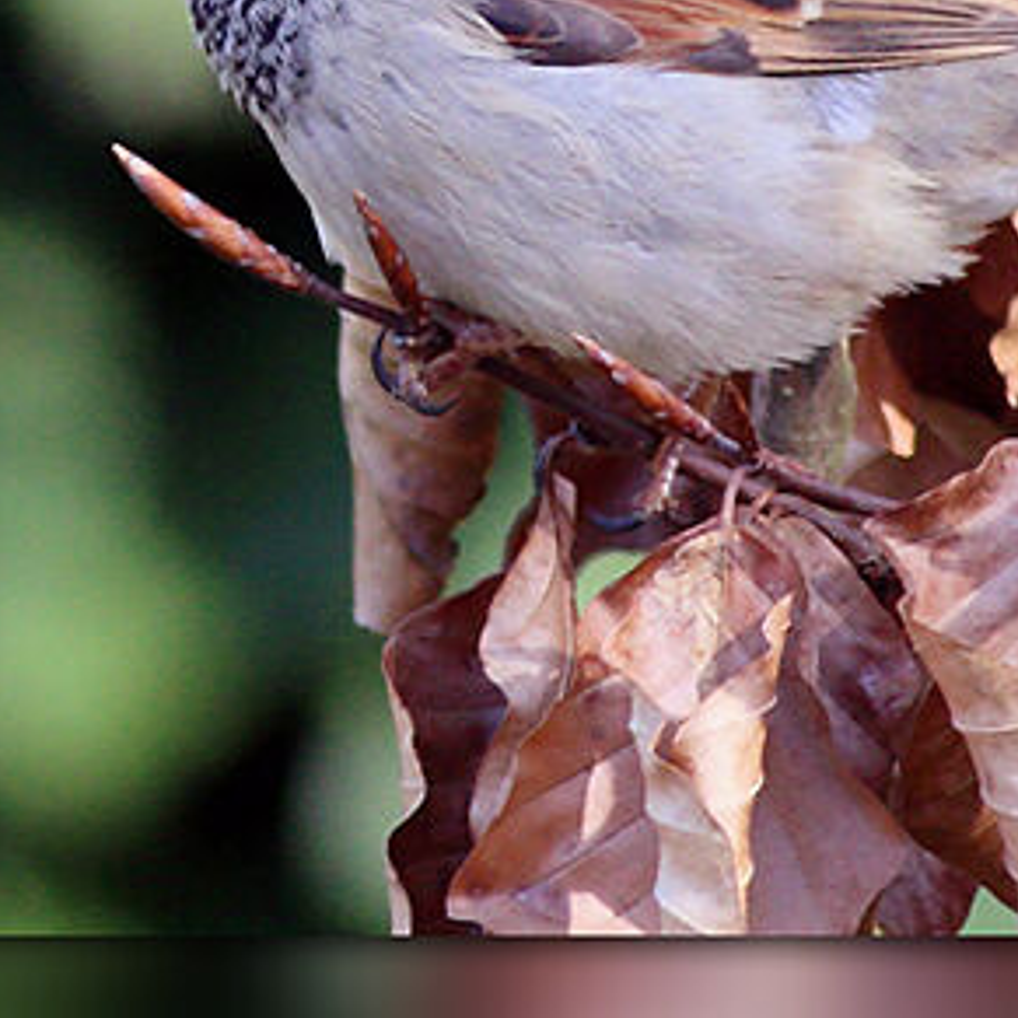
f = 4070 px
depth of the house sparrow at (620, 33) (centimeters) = 45
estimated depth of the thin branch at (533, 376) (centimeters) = 42
